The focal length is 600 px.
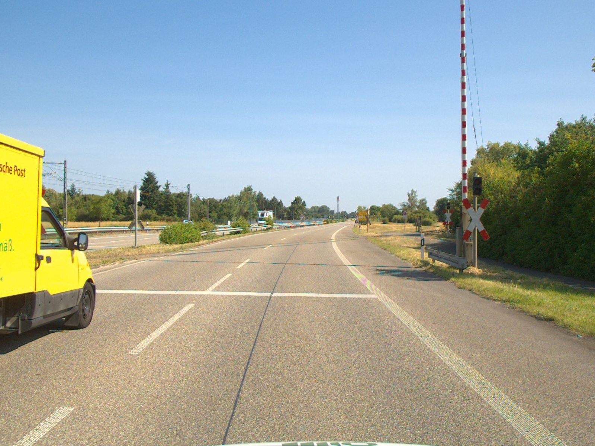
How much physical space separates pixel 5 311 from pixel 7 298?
126mm

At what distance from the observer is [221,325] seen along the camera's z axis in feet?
28.8

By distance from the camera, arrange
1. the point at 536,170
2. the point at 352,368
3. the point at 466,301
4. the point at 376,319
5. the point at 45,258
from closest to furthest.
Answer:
the point at 352,368 < the point at 45,258 < the point at 376,319 < the point at 466,301 < the point at 536,170

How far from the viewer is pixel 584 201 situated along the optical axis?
20581mm

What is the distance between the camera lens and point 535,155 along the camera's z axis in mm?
60022

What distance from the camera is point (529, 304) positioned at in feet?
35.7

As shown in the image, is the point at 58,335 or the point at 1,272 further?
the point at 58,335

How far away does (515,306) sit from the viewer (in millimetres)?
10873

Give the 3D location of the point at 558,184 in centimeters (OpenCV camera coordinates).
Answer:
(962, -136, 2211)

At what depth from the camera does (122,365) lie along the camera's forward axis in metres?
6.27

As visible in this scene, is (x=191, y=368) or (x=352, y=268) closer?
(x=191, y=368)

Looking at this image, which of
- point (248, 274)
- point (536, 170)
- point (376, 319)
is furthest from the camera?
point (536, 170)

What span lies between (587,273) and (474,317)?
1166 cm

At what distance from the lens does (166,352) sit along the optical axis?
22.7 feet

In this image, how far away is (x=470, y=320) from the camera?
9.43 metres

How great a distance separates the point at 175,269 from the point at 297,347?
11.5 meters

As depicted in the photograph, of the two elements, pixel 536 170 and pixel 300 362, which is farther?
pixel 536 170

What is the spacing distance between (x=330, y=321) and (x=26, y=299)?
4464mm

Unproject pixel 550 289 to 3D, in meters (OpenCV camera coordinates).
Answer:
(6.09, 1.53, 14.48)

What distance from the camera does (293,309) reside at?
10.3m

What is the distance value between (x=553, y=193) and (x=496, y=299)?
40.1 feet

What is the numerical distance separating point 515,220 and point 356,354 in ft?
77.2

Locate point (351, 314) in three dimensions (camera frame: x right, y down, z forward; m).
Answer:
(0.90, 1.45, 10.00)
